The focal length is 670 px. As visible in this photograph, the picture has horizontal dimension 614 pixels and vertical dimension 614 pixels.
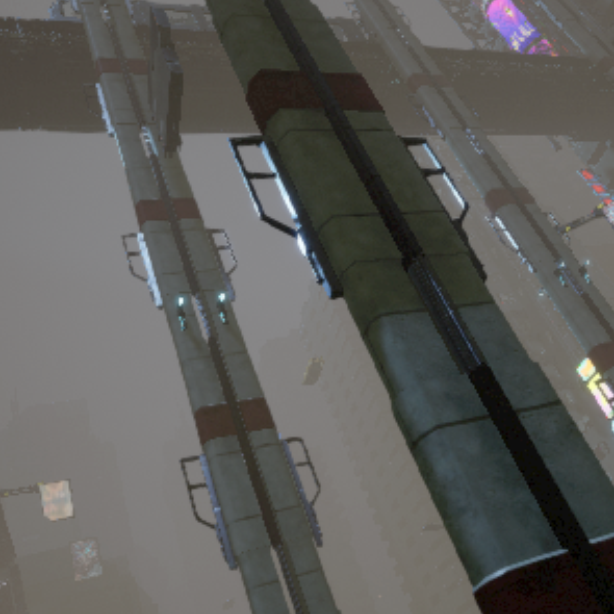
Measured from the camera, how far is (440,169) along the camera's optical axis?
11790 mm

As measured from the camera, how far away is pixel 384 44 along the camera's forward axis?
125ft

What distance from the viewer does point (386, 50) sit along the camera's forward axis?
37.8 m

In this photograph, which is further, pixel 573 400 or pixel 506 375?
pixel 573 400

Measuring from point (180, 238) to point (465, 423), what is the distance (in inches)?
689

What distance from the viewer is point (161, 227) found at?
78.7 feet

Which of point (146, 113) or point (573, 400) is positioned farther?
point (573, 400)

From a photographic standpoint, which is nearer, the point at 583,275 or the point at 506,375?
the point at 506,375

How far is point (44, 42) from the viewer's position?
1306 inches

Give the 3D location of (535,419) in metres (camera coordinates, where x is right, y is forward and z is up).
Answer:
(2.86, 8.02, -1.42)

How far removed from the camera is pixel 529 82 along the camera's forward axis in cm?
4433

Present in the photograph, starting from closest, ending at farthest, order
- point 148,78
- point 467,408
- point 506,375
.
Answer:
point 467,408 → point 506,375 → point 148,78

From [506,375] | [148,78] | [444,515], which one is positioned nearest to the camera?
[444,515]

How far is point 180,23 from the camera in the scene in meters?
40.3

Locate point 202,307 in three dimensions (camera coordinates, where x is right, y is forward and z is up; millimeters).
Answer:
(-3295, 21842, -112)

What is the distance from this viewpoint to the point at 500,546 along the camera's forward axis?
673cm

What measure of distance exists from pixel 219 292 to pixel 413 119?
25.6 metres

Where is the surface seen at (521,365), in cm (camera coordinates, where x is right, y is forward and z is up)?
(284, 858, -80)

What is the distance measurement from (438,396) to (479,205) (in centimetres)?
7204

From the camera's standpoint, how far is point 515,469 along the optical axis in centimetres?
744

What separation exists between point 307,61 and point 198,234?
12.7m

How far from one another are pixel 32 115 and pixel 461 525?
34.3 metres

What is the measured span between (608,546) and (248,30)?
1044 centimetres
